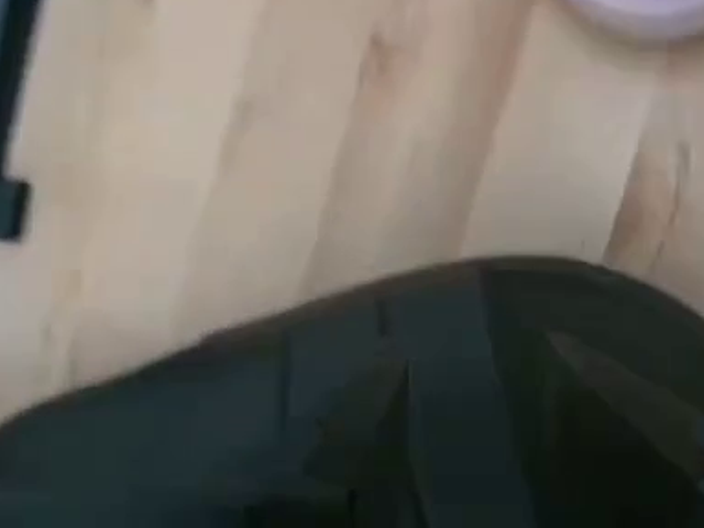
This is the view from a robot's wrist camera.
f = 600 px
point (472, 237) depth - 181 millimetres
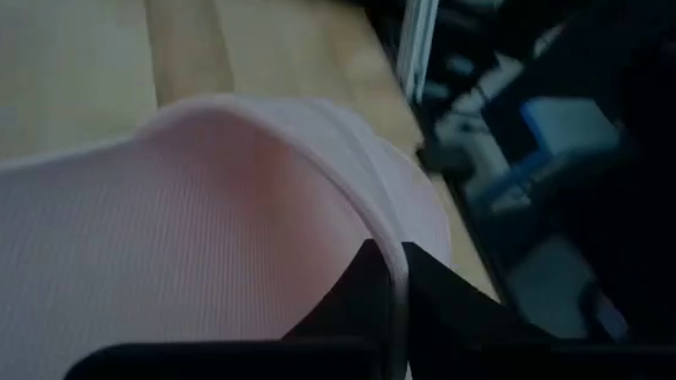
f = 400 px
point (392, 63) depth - 365 millimetres
